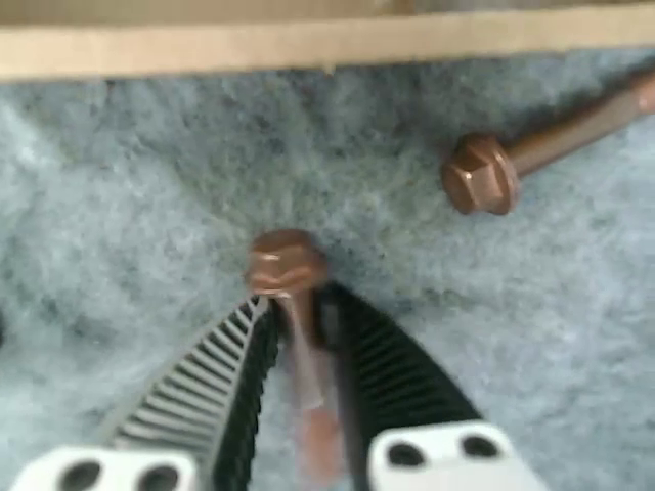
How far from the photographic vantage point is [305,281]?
0.346 feet

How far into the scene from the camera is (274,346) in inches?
4.43

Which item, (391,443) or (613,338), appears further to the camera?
(613,338)

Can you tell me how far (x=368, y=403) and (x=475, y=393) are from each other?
0.162 feet

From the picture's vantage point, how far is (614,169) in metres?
0.103

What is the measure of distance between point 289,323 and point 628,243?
0.083 metres

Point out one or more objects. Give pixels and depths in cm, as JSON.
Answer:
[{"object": "copper bolt", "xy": [289, 268], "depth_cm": 10.4}, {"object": "cardboard box", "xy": [307, 42], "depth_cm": 5.9}]

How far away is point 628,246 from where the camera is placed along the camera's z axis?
110 millimetres

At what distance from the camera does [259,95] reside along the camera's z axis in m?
0.095

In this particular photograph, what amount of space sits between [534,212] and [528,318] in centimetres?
2.8

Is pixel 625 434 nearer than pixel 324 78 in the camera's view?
No

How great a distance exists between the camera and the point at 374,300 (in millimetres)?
114

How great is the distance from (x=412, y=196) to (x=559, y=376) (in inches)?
2.55

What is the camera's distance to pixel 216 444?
0.078 meters

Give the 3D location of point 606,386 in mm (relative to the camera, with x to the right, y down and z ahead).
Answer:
(75, 37, 125)

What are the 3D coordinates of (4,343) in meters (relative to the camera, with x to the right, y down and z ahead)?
(-0.078, 0.023, 0.112)

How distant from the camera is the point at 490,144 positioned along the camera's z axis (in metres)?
0.095
